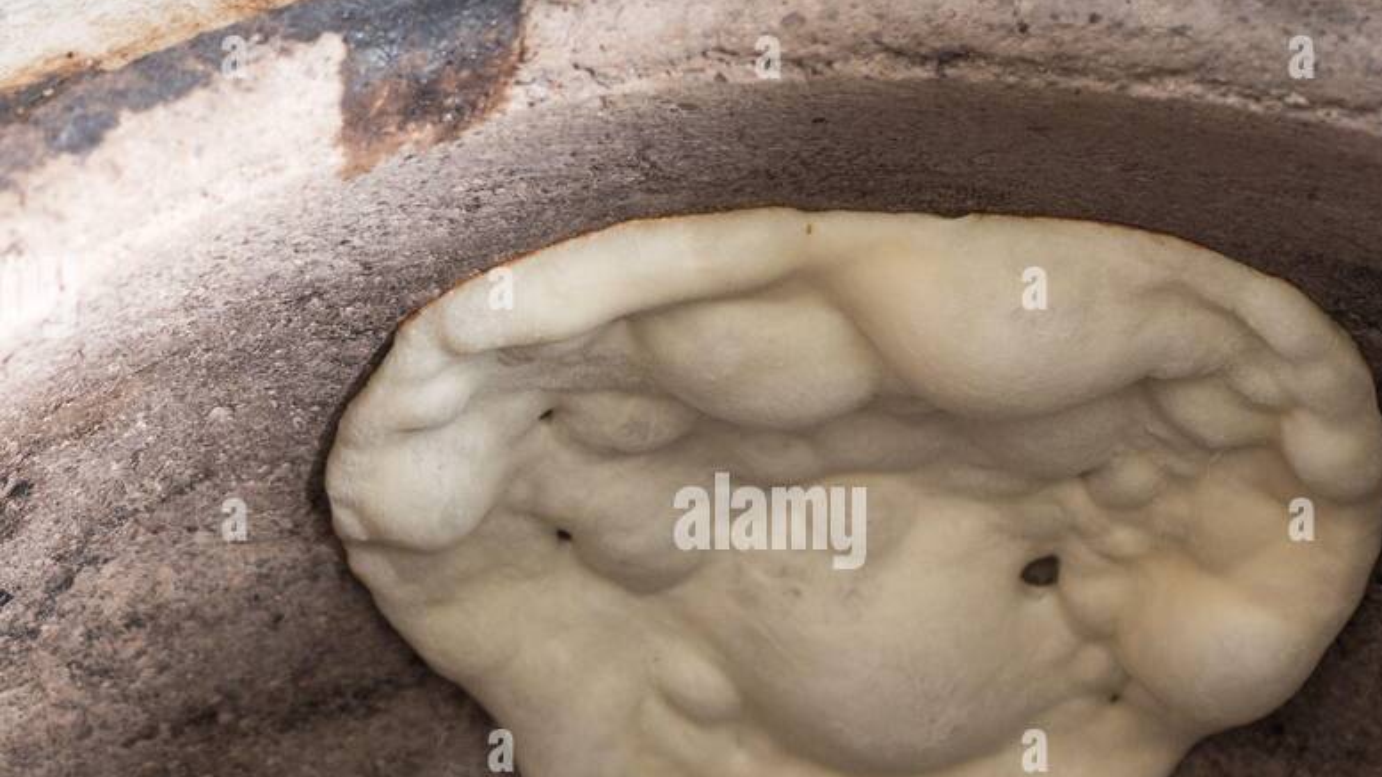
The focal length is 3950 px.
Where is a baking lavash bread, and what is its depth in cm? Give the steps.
Position in the image: (906, 640)
Endpoints: (356, 573), (1381, 528)
Span in the image = sqrt((1381 - 356)^2 + (573 - 528)^2) = 1026 px
Actual span: about 25.0 cm
Distance = focal length * actual span / span in the image = 3950 * 25.0 / 1026 = 96.2 cm
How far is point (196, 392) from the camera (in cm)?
88.2
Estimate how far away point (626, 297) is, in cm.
90.1
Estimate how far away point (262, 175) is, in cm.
85.2
